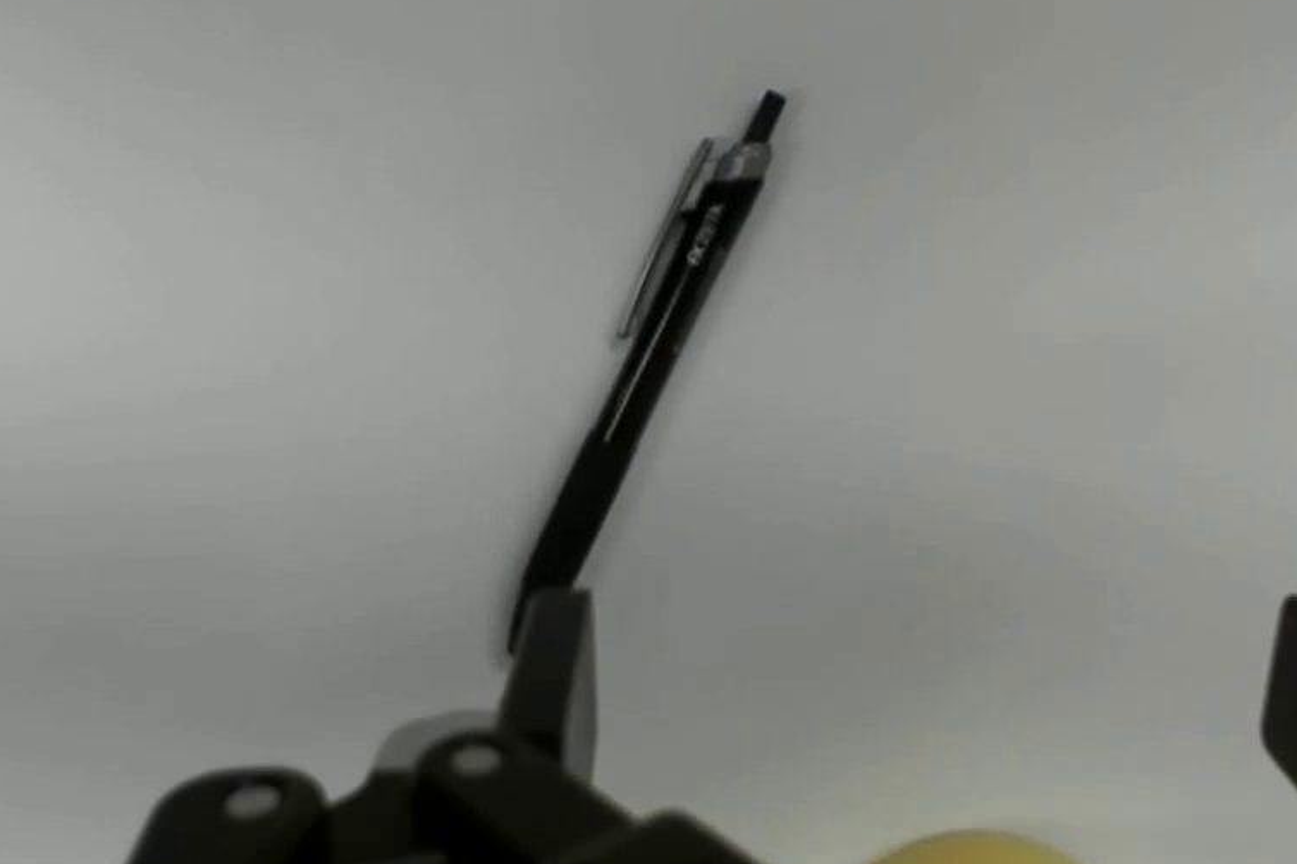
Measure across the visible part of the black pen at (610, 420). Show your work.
Actual size ≈ 13.6 cm
Edge pixels: (507, 642), (760, 100)
Apparent size = √((760 − 507)² + (642 − 100)²) = 598 px
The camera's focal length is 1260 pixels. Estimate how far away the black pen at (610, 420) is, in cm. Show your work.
Depth = focal length × actual size / apparent size = 1260 × 13.6 / 598 = 28.7 cm
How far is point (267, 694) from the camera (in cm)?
30.5
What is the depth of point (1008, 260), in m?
0.27
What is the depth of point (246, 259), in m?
0.27
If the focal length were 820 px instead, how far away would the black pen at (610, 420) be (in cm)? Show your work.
Depth = focal length × actual size / apparent size = 820 × 13.6 / 598 = 18.6 cm
